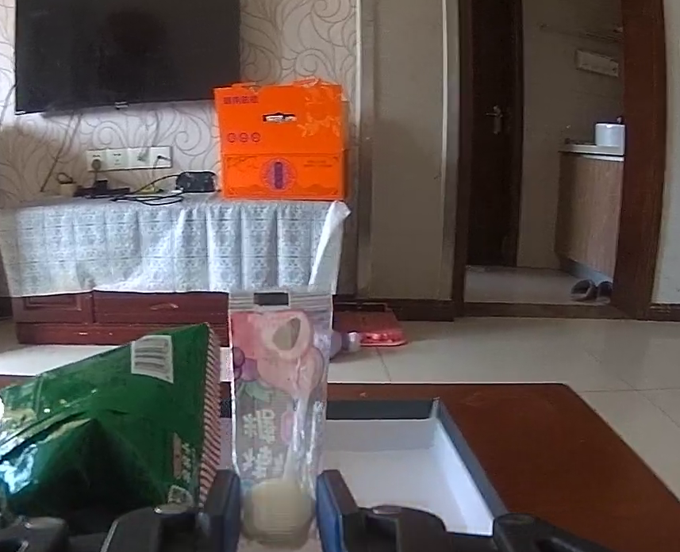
Input: The point at 452,6 — depth, in m? Leave out the unit.
Output: 2.26
Input: Let me know the depth of the point at 291,427. (Unit: m) Leave out the unit.
Output: 0.14
Input: Where along the depth axis is the point at 14,350, counting from the camera, in m? Leave out the unit.
Output: 1.96
Input: How far from the camera would you say the point at 486,36 is, in m? Leave out the unit.
Output: 3.62
Input: In terms of distance from the camera, does the point at 552,227 exceed the point at 151,139? Answer yes or no.
Output: yes
Input: please estimate depth for the point at 585,42
(Unit: m) Leave out the unit.
Output: 3.63
